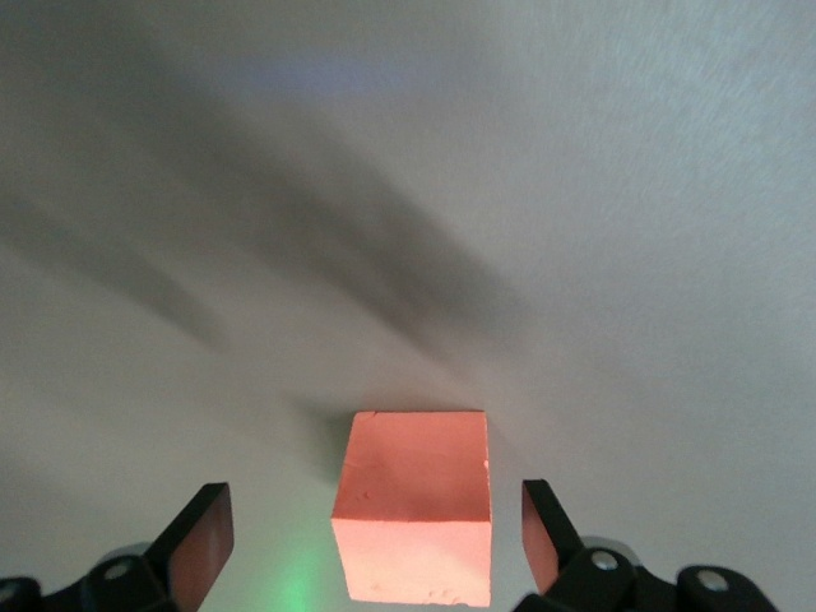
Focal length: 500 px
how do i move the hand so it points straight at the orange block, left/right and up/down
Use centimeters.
right 1.1 and down 2.2
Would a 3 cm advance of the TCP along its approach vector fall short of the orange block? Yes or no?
No.
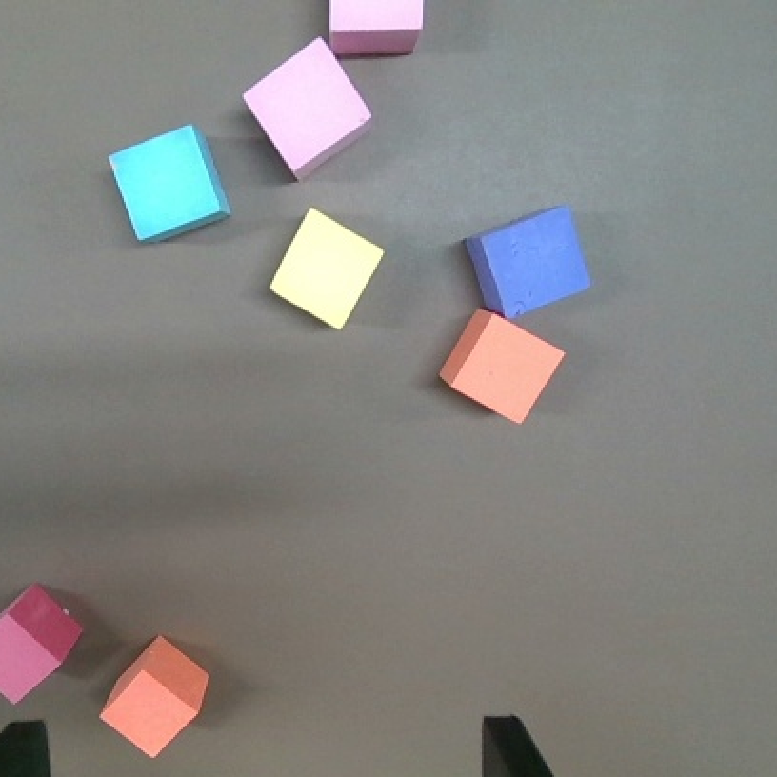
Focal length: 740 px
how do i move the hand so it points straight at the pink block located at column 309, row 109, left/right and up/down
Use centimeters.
right 0.9 and up 25.1
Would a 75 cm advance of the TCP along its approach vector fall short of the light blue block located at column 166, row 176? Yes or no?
No.
